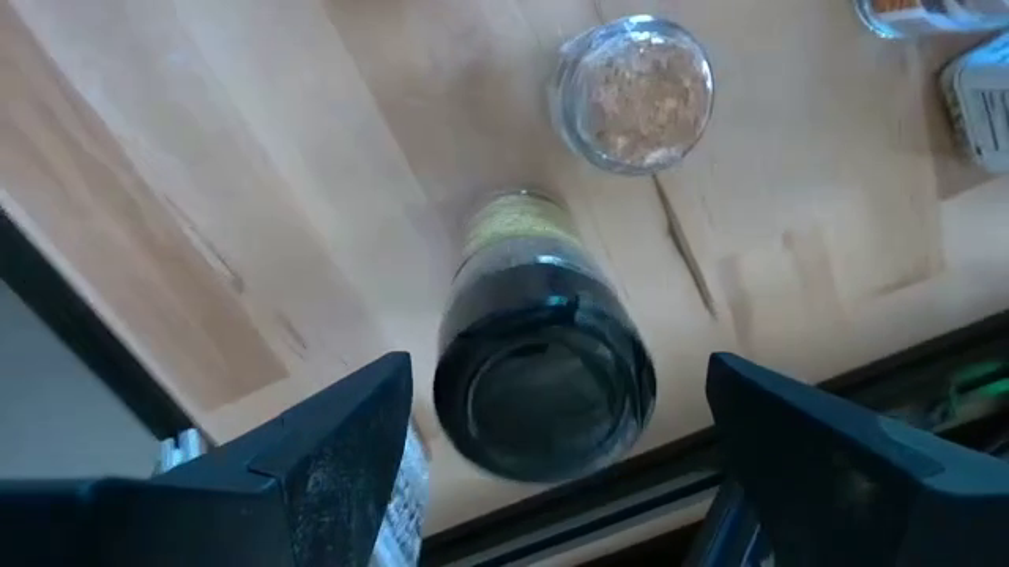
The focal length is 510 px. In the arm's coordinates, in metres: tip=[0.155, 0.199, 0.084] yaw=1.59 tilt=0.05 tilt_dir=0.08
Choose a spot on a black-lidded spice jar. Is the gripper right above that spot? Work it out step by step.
Black-lidded spice jar: pixel (544, 386)
Spot straight below the gripper: (563, 371)
Gap right in the image: about -0.005 m
Gap up in the image: about 0.003 m
Image right, in the arm's axes = (cos(yaw), sin(yaw)) = (cos(1.59), sin(1.59)) = (-0.019, 1.000)
Image up, in the arm's axes = (-sin(yaw), cos(yaw)) = (-1.000, -0.019)
Move = gap right * image right + gap up * image up = -0.005 * (-0.019, 1.000) + 0.003 * (-1.000, -0.019) = (-0.003, -0.005) m
Target = tip + move = (0.155, 0.199) + (-0.003, -0.005) = (0.152, 0.194) m
Distance to move = sqrt((-0.003)^2 + (-0.005)^2) = 0.006 m
Lined up (within 0.02 m)? 0.006 < 0.02, so yes
